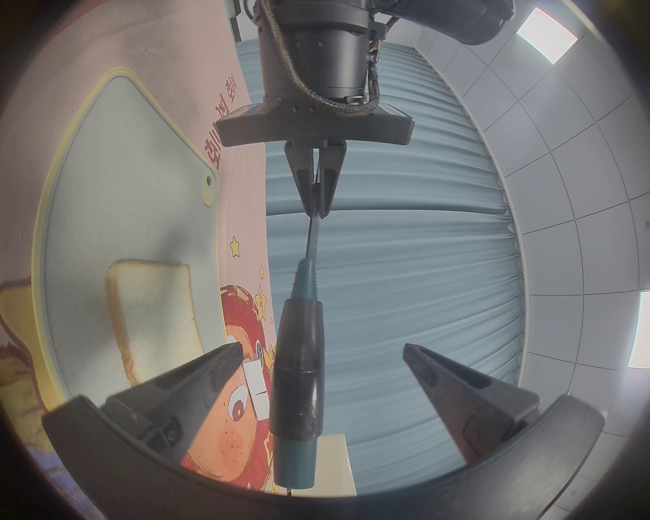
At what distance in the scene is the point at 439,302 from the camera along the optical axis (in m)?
1.066

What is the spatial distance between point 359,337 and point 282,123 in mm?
1089

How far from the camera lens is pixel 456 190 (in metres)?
1.157

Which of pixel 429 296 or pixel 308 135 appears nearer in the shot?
pixel 308 135

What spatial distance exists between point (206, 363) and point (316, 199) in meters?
0.132

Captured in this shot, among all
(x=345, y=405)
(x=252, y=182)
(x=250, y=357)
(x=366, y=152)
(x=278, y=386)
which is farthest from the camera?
(x=366, y=152)

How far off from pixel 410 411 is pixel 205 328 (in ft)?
4.854

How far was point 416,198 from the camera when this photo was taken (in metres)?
1.108

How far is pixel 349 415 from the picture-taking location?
3.002 ft

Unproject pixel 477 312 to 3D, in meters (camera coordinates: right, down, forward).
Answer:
(1.210, 0.419, 1.081)

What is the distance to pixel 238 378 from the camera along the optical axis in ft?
0.696

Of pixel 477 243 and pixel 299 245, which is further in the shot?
pixel 477 243

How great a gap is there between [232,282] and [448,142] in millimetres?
1950

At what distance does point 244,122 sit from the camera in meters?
0.071

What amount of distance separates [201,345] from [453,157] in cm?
191.4

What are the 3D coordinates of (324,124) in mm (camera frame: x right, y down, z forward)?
(0, -69, 76)

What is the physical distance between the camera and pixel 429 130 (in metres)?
1.213

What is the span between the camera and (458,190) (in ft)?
3.808

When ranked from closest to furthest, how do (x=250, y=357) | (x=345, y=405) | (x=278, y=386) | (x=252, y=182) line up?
1. (x=278, y=386)
2. (x=250, y=357)
3. (x=252, y=182)
4. (x=345, y=405)

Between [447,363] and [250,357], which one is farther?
[250,357]

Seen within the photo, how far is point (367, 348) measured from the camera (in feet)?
3.222

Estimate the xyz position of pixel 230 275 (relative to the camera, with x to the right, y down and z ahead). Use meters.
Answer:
(-0.146, 0.024, 0.252)

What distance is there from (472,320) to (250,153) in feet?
5.460
